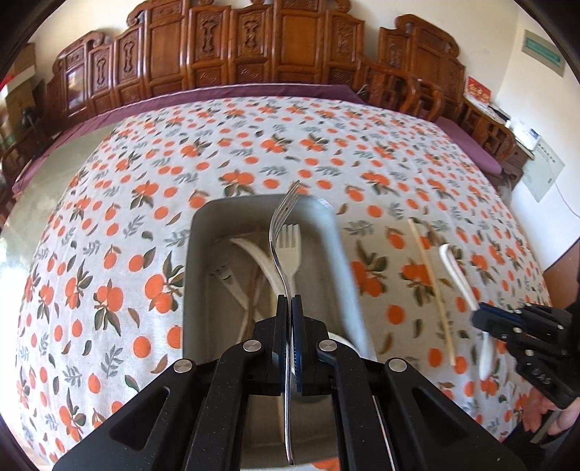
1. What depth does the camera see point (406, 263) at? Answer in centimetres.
Approximately 23.3 cm.
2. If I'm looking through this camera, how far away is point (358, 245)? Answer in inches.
Approximately 9.5 in.
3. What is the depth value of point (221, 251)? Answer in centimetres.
Approximately 21.8 cm.
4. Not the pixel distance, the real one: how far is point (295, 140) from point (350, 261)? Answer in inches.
Approximately 9.6 in.
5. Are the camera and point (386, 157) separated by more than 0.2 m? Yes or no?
Yes.
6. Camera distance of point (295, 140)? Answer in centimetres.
Approximately 35.7 cm.
